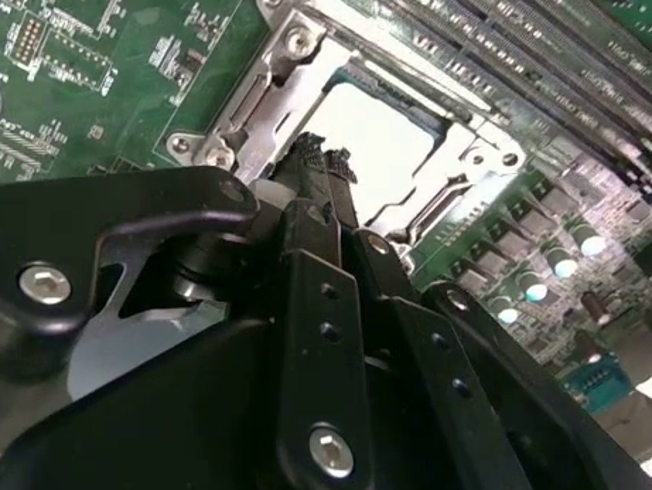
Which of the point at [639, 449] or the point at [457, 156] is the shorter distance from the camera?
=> The point at [457, 156].
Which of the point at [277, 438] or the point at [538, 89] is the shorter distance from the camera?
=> The point at [277, 438].
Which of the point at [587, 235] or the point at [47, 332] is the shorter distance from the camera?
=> The point at [47, 332].
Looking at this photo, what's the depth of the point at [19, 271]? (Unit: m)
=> 0.067m.
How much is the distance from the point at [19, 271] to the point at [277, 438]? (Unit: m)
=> 0.037m.
